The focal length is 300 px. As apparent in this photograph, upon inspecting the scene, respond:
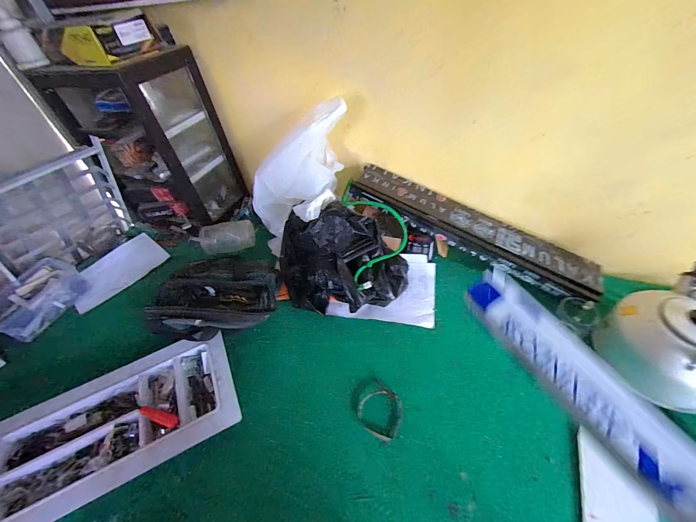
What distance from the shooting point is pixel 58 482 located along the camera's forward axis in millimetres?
582

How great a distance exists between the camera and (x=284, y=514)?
1.783 feet

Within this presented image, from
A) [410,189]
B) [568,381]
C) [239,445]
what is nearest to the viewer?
[568,381]

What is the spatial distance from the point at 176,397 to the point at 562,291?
37.15 inches

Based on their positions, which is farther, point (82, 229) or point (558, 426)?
point (82, 229)

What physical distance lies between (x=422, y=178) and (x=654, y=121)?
0.48 meters

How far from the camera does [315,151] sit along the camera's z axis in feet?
2.68

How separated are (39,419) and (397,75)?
113.4 cm

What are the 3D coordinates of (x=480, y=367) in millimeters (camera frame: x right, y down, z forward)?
(303, 244, 684)

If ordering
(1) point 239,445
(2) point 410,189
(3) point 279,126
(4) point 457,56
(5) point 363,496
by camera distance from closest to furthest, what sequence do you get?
(5) point 363,496 → (1) point 239,445 → (4) point 457,56 → (2) point 410,189 → (3) point 279,126

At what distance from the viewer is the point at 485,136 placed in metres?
0.74

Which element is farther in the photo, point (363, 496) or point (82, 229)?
point (82, 229)

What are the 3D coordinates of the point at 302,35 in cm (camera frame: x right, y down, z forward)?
(-11.5, -56.4, 75.1)

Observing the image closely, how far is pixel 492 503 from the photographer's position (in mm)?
520

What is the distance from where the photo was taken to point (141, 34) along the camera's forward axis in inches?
30.63

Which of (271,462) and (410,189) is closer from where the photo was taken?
(271,462)

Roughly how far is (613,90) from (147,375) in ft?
3.75

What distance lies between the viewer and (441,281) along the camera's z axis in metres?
0.86

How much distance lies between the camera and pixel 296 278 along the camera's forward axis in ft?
2.88

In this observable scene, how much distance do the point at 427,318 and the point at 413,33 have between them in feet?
2.19

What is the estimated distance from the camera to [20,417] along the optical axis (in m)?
0.65

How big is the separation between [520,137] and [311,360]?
2.375 feet

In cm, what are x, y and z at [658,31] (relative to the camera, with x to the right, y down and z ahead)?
(51.4, -38.1, 49.7)
